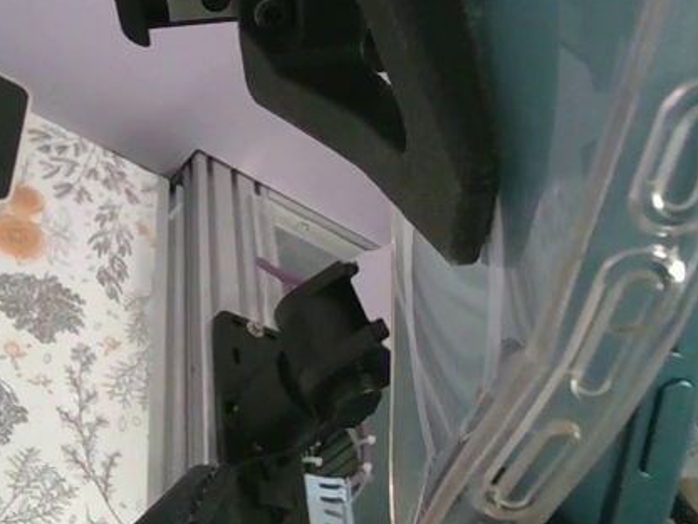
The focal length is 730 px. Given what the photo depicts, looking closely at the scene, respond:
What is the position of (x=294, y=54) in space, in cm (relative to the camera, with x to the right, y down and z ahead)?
(-1.0, -3.7, 13.0)

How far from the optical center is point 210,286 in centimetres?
61.3

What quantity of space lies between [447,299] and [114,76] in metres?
0.64

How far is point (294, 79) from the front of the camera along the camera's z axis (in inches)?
4.89

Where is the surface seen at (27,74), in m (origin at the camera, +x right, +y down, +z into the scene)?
(-0.289, -0.168, 0.641)

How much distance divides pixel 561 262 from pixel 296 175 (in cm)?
73.0

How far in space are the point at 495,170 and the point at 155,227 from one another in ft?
1.89

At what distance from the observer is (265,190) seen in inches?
30.77

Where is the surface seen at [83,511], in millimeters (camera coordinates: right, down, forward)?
(-152, 142, 415)

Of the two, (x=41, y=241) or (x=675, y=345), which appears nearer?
(x=675, y=345)

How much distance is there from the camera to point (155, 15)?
0.471ft

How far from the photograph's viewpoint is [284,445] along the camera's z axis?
19.65 inches

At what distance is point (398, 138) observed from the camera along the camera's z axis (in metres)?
0.09

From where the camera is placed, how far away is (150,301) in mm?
562

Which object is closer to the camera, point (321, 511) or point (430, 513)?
point (430, 513)

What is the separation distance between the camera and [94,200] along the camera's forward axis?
1.930ft

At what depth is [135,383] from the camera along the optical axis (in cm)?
50.0

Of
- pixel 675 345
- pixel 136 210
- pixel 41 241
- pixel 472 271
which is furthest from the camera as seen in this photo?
pixel 136 210

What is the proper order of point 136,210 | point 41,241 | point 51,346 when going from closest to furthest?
point 51,346, point 41,241, point 136,210

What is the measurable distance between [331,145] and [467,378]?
0.155 feet

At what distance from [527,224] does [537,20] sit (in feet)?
0.06

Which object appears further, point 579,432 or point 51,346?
point 51,346

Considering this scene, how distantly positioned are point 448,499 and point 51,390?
425mm
